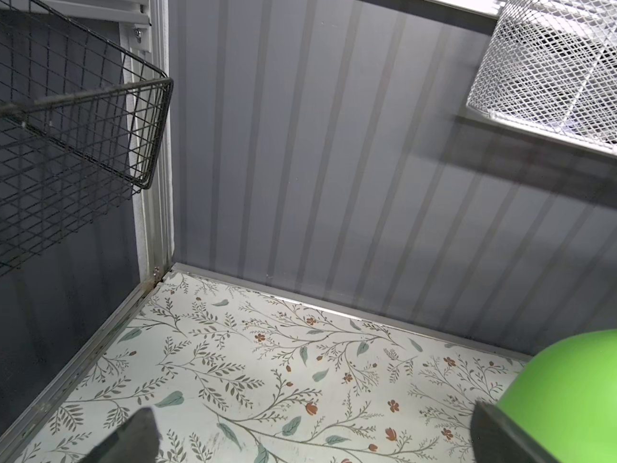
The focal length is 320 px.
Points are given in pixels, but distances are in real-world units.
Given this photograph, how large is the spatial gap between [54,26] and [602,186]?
69.3 centimetres

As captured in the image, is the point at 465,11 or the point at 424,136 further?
the point at 424,136

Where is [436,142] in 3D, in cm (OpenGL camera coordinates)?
(18.3, 11.8, -45.9)

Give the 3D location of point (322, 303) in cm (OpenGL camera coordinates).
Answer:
(2.6, -12.4, -58.3)

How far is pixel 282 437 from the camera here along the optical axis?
0.374 m

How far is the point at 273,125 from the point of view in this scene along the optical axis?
0.485 meters

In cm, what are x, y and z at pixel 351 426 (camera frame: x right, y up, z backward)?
(5.6, -23.2, -40.1)

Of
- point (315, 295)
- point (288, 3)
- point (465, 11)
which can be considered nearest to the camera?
point (465, 11)

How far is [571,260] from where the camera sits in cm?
50.5

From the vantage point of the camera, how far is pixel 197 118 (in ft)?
1.636

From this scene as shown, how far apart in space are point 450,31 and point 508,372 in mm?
498

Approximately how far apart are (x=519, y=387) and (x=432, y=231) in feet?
1.022

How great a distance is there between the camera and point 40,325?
0.388 meters

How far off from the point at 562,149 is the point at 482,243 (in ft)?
0.532

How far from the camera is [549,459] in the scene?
68 millimetres

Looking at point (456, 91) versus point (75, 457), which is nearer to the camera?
point (75, 457)

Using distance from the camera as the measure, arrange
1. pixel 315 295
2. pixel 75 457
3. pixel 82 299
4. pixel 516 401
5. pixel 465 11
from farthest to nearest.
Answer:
pixel 315 295, pixel 82 299, pixel 465 11, pixel 75 457, pixel 516 401

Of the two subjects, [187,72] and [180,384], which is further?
[187,72]

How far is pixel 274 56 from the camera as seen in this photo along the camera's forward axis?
17.45 inches

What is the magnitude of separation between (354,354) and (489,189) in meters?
0.312

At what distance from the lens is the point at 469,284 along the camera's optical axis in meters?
0.556

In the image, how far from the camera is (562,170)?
44.9 centimetres

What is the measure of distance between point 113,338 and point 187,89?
0.346 meters
